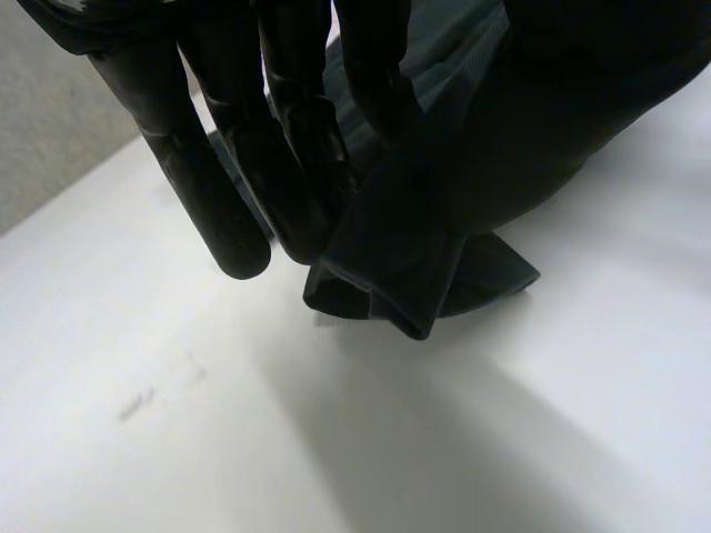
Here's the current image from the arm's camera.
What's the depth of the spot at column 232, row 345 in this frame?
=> Approximately 28.1 cm.
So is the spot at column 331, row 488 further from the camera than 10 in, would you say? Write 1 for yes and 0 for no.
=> 0
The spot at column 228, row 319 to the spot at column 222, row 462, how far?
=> Approximately 10.3 cm.
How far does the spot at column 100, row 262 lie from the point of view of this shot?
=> Approximately 45.7 cm.
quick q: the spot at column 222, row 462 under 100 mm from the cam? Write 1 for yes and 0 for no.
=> 0
